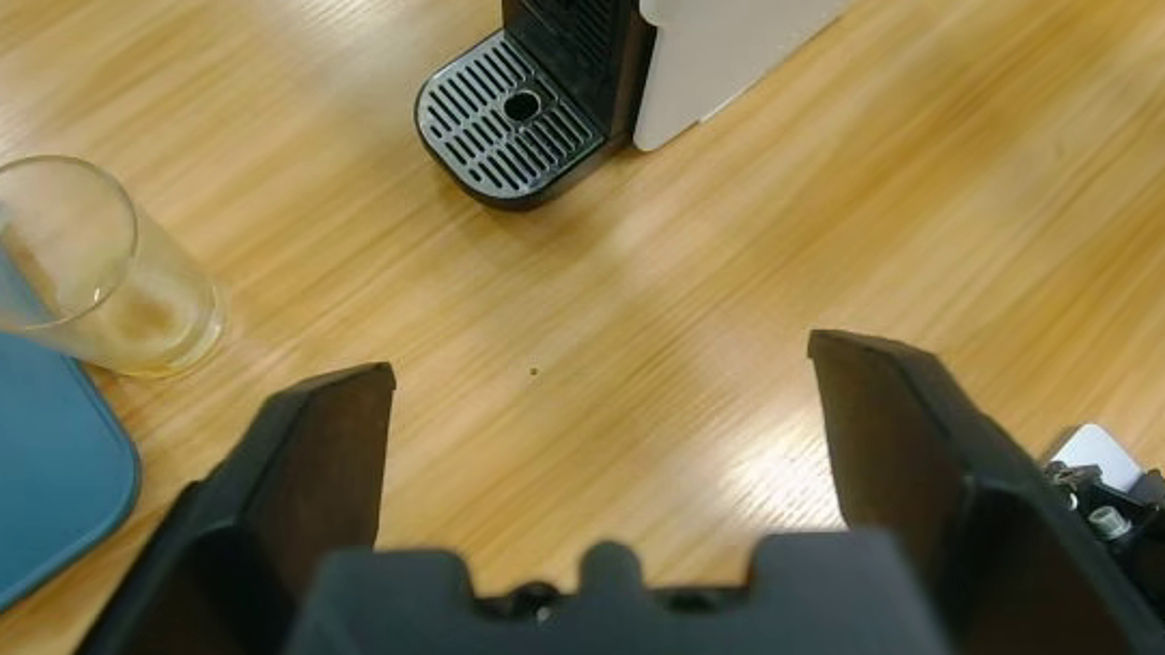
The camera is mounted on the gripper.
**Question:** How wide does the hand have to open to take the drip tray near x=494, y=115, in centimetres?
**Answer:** 8.3

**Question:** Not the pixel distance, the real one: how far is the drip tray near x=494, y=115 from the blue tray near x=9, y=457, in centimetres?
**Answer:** 28.7

